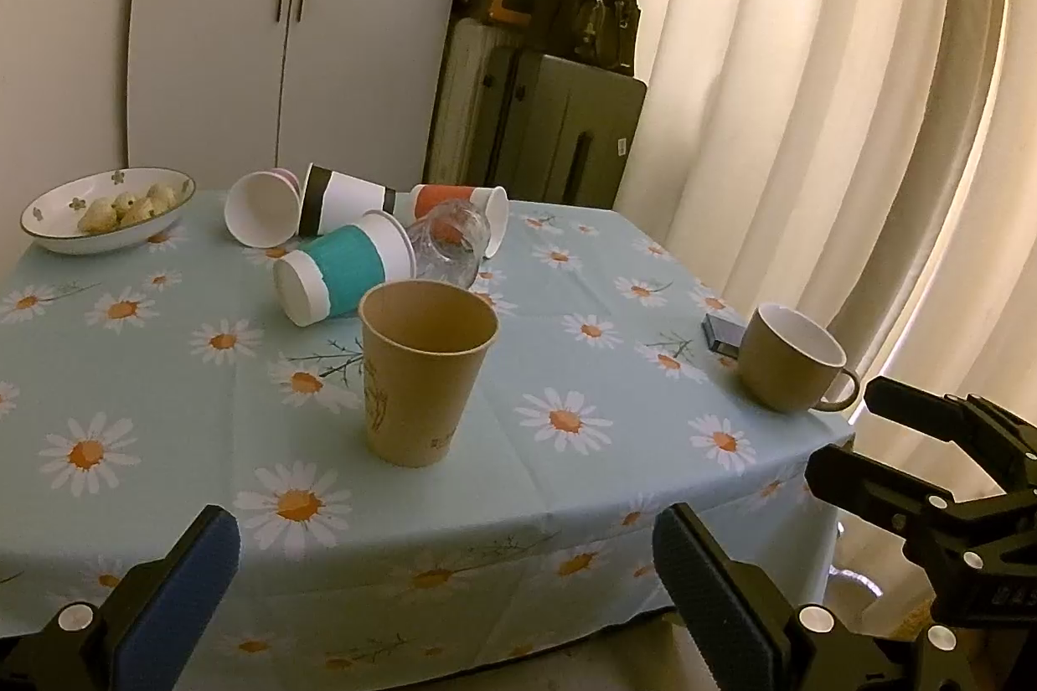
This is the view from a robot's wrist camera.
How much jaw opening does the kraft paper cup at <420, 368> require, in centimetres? The kraft paper cup at <420, 368>: about 5.8 centimetres.
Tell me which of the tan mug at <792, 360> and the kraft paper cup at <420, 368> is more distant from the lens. The tan mug is further away.
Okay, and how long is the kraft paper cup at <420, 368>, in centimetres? I'd say 10.1 centimetres.
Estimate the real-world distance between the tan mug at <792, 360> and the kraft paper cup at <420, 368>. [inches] approx 12.6 inches
